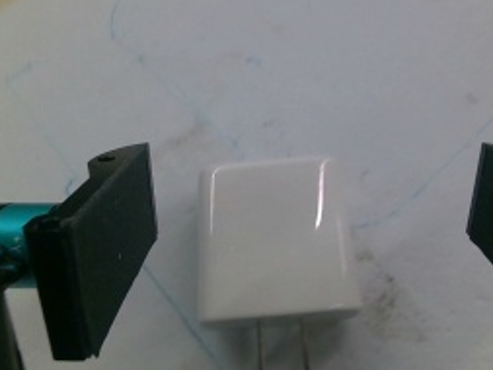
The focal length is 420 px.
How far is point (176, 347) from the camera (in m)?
0.138
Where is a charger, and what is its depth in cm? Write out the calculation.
Pixel: (275, 263)
Opposite edges: (200, 275), (354, 262)
Size in pixels = √((354 - 200)² + (275 - 262)²) = 155 px
Real size ≈ 4.5 cm
Distance = focal length · real size / size in pixels = 420 · 4.5 / 155 = 12.2 cm
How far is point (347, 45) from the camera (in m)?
0.194
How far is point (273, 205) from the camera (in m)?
0.133
